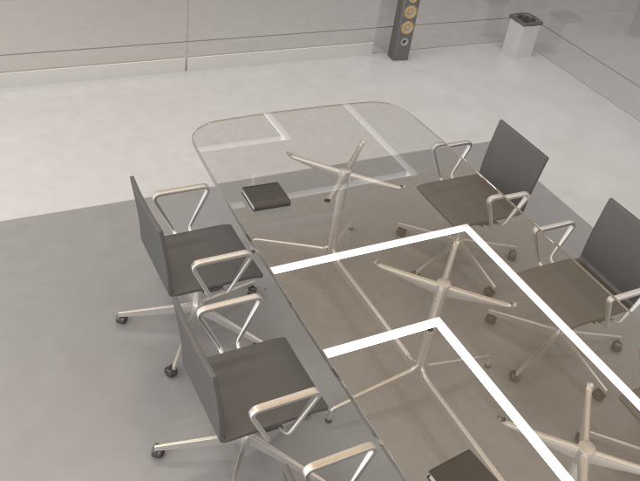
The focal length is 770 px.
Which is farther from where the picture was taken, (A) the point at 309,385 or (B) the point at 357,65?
(B) the point at 357,65

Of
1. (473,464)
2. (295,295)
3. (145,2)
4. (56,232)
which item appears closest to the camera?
(473,464)

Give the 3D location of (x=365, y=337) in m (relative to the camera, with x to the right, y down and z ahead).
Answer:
(0.18, 0.37, 2.98)

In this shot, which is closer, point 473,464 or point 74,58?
point 473,464

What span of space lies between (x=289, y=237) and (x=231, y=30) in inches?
125

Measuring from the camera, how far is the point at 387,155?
13.3 ft

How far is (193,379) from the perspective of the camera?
3.01 m

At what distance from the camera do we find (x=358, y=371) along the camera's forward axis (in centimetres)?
283

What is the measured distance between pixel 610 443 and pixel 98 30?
14.7ft

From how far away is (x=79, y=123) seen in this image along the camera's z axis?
17.3 feet

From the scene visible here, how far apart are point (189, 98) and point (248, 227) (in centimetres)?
262

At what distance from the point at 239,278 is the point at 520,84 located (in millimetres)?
4172

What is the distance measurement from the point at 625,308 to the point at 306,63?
3918 millimetres

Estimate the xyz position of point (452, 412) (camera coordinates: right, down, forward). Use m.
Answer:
(0.47, 0.60, 2.74)

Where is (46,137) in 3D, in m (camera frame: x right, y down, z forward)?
(-1.79, -0.68, 5.09)

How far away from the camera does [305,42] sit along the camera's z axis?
6429mm

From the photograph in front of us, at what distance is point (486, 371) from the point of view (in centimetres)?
291

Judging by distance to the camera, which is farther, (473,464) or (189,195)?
(189,195)

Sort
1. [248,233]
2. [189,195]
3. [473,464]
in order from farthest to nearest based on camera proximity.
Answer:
[189,195] > [248,233] > [473,464]

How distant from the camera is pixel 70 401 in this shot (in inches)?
136

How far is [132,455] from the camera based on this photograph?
10.8 feet

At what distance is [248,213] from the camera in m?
3.50

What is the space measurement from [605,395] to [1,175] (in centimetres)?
363
